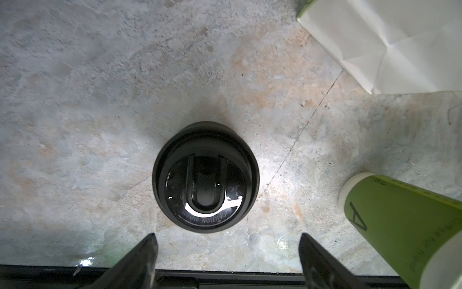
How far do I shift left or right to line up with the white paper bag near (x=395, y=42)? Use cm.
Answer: right by 11 cm
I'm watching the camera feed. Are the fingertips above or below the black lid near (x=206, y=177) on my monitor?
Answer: below
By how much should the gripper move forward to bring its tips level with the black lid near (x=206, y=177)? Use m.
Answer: 0.04 m
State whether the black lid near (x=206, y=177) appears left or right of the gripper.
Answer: left
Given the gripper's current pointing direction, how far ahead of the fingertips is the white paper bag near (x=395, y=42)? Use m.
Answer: 0.06 m
